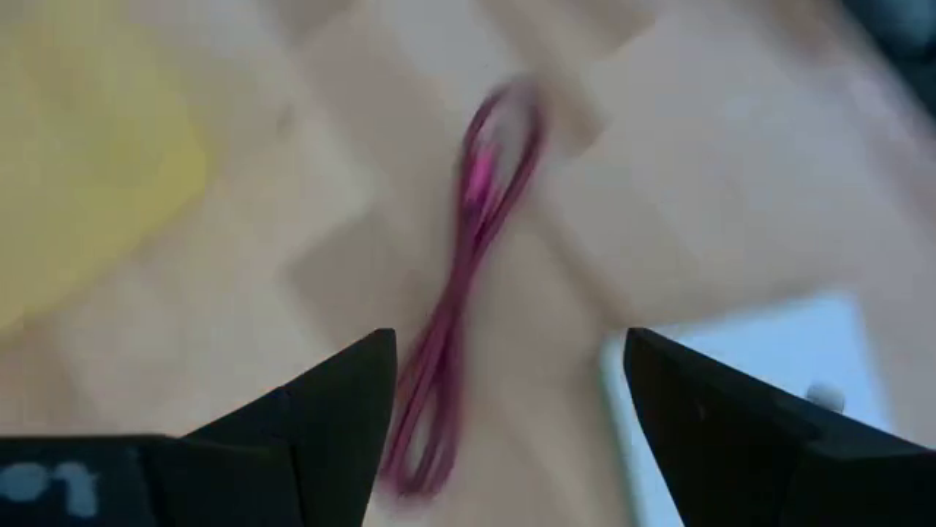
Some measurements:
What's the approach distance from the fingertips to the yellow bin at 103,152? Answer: 9.9 centimetres
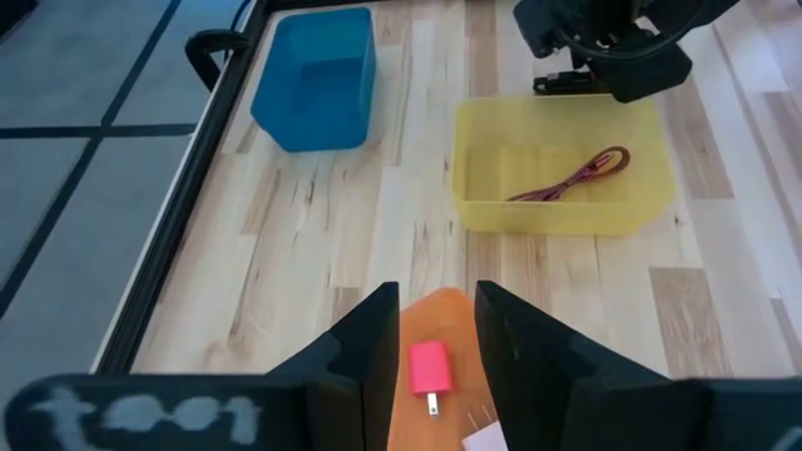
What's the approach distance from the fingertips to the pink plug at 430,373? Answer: 16.8 centimetres
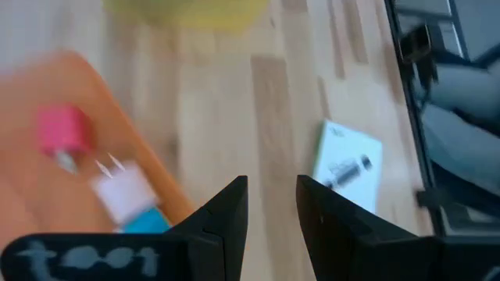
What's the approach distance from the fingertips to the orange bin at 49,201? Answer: 10.2 centimetres
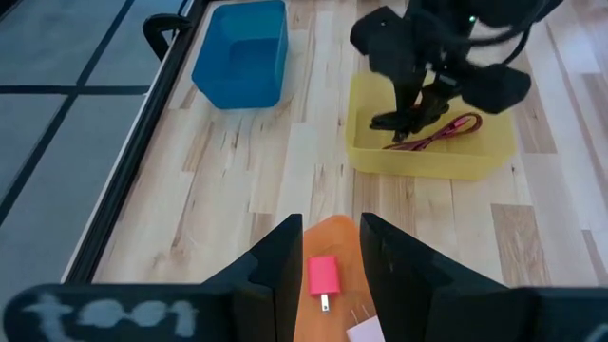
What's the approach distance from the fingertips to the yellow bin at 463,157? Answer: 23.0 centimetres
